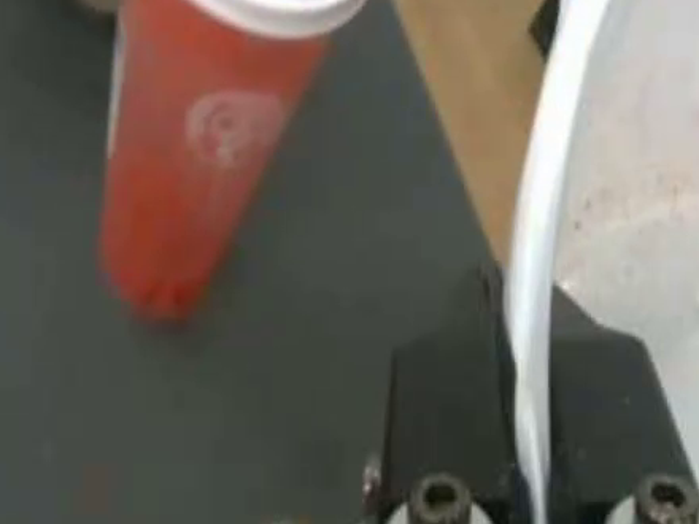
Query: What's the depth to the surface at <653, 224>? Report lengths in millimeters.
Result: 191mm
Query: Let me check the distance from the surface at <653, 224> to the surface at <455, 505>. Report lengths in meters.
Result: 0.126m
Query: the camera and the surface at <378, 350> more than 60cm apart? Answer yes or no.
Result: no
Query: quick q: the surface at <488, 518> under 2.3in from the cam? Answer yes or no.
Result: no
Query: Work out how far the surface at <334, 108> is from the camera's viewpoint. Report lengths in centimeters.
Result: 50.9cm
